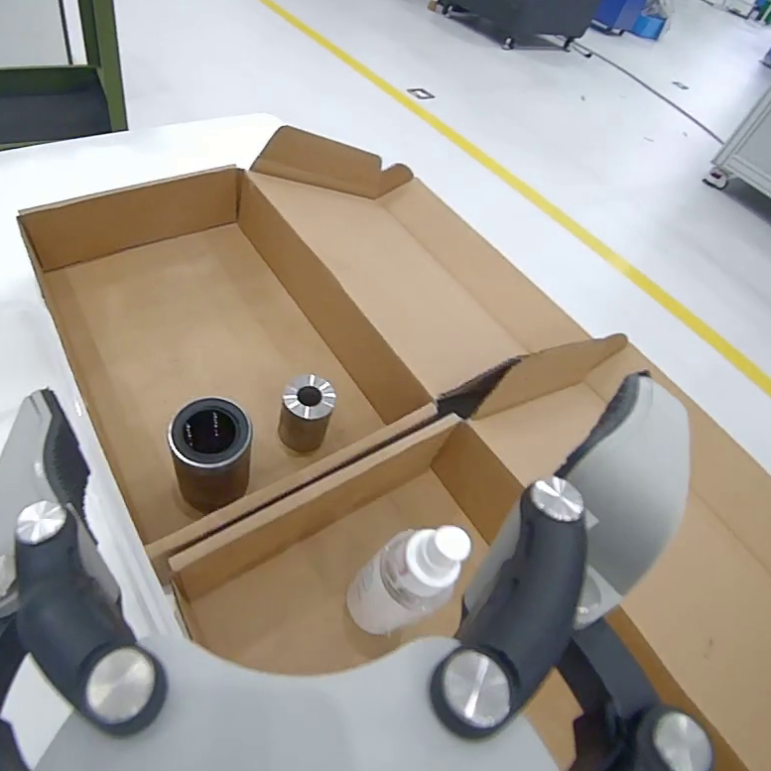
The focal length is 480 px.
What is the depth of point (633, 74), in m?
2.899
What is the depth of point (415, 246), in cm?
54.6
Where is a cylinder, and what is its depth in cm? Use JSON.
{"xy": [210, 433], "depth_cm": 31.3}
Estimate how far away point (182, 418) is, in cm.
30.0
